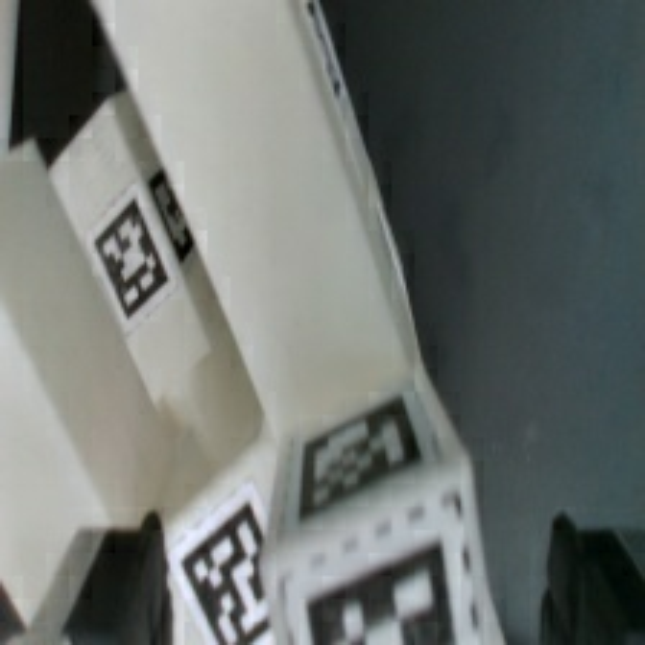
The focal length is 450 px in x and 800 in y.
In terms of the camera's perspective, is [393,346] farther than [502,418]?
No

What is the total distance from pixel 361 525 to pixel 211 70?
56 millimetres

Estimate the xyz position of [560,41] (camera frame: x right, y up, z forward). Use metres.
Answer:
(0.088, 0.058, 0.172)

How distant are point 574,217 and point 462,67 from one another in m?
0.058

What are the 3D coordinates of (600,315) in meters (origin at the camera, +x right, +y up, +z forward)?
(0.115, 0.000, 0.193)

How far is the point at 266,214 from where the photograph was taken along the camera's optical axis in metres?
0.092

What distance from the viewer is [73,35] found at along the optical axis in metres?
0.175

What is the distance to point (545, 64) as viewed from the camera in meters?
0.173

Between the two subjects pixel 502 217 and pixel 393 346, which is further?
pixel 502 217

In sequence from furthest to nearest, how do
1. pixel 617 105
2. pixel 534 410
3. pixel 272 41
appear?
pixel 534 410 > pixel 617 105 > pixel 272 41

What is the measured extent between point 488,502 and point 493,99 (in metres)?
0.104

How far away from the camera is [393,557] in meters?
0.062

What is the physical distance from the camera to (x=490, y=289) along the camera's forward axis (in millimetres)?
192

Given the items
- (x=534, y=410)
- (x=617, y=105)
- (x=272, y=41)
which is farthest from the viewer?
(x=534, y=410)

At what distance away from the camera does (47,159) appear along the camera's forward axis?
185 mm

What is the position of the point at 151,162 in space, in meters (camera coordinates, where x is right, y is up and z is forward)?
(-0.053, 0.026, 0.139)

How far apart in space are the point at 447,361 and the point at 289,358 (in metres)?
0.120

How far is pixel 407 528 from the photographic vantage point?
0.061 meters

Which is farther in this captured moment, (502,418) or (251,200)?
(502,418)

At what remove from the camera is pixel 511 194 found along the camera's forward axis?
0.603 ft

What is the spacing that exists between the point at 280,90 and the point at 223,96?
11mm

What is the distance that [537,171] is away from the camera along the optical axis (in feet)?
0.596

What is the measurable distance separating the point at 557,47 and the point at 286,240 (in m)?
0.133
